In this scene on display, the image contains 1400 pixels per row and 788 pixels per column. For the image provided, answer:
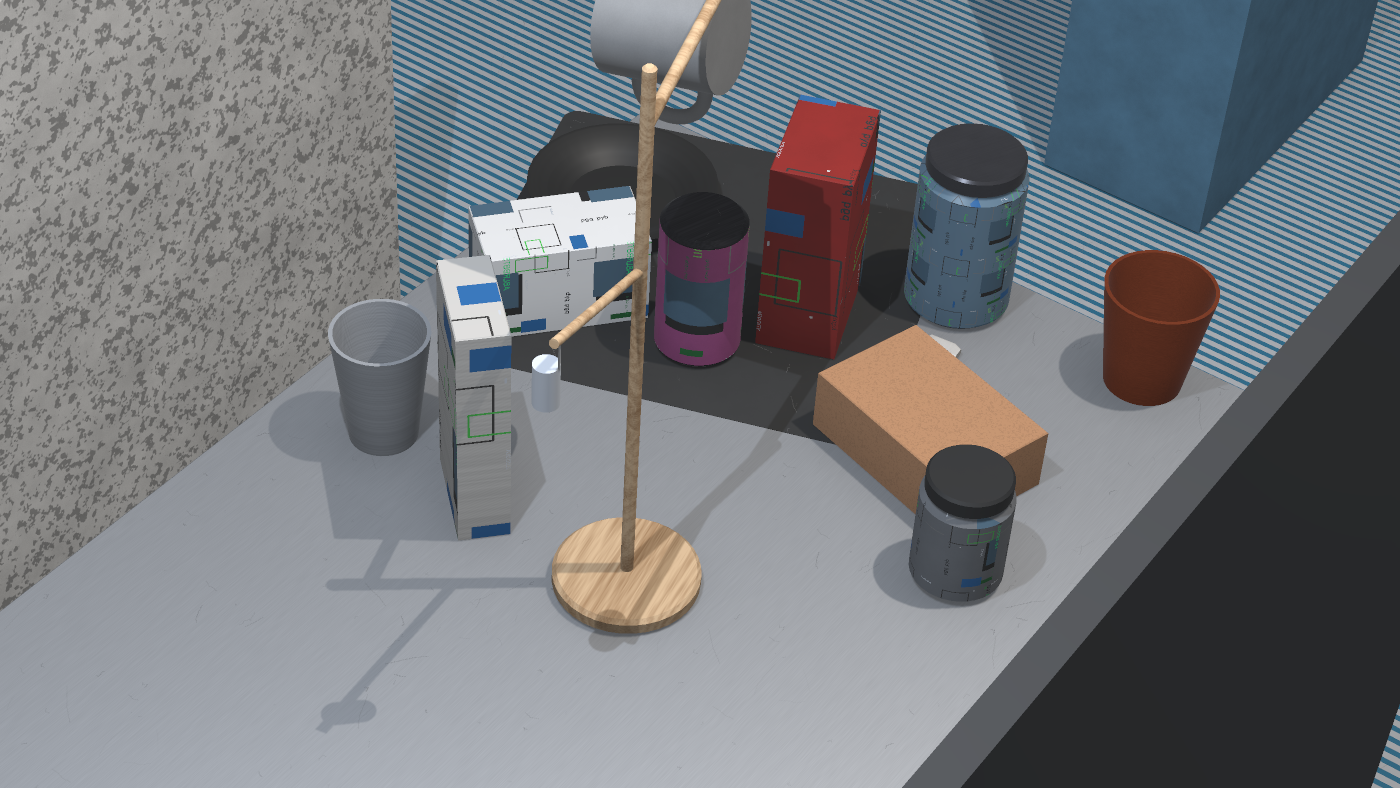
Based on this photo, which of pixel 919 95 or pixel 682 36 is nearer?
pixel 682 36

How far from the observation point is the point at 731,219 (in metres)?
1.960

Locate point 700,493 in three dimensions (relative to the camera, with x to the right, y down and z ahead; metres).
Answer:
(0.000, 0.071, 1.921)

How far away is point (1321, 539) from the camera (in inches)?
61.89

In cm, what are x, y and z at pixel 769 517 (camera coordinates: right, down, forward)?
(5.0, 8.8, 190.7)

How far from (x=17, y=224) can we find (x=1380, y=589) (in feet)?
3.522

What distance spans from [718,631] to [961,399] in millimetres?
260

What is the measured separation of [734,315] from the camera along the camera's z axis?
199.9cm

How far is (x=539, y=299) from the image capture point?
2.018m

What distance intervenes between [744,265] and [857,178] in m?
0.110

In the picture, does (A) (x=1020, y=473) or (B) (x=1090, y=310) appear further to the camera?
(B) (x=1090, y=310)

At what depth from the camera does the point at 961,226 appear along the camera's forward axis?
1996 mm

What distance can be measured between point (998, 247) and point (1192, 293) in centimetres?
14.9

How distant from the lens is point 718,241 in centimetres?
194.1

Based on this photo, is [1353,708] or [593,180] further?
[593,180]

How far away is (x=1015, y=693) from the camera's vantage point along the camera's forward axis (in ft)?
3.894

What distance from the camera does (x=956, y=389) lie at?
193.9cm

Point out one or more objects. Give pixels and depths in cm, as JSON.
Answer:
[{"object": "cap", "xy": [546, 383], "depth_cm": 157.7}]
